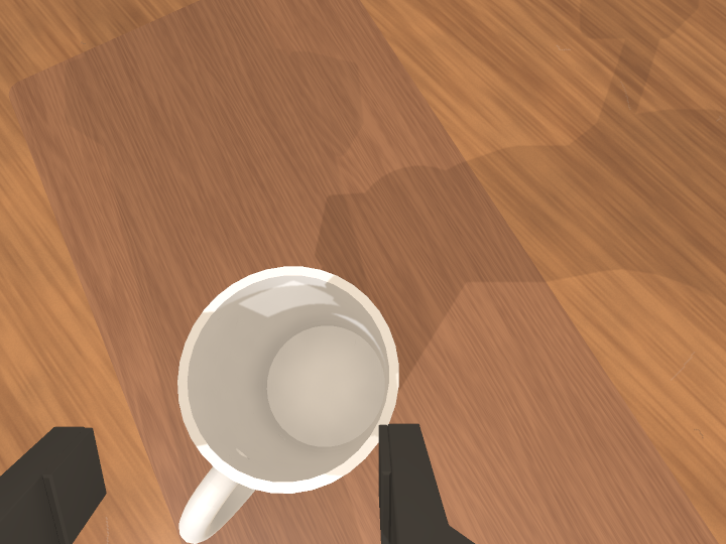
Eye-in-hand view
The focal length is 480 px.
The scene depth at the surface at (635,114) is 0.29 meters.
The surface at (549,51) has a depth from the camera of 0.30 meters.
Comparing how far the surface at (42,299) and the surface at (258,390) are from the camera, the nearer is the surface at (258,390).
The range from the camera to the surface at (136,43) is 0.31 meters.
From where the picture was taken, the mug at (282,389) is about 0.25 meters away.
